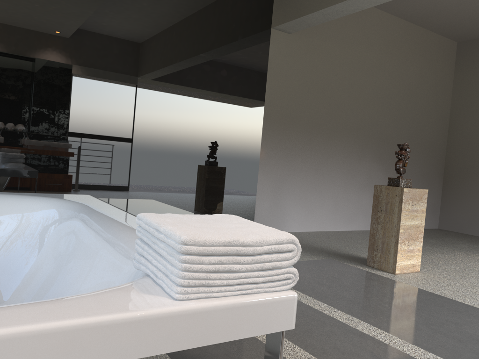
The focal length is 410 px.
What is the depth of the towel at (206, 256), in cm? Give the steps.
Endpoints: (134, 255), (299, 258)
True size: about 40.3 cm
Size in the image = sqrt((299 - 134)^2 + (258 - 255)^2) = 165 px
Depth = focal length * true size / size in the image = 410 * 40.3 / 165 = 100.1 cm
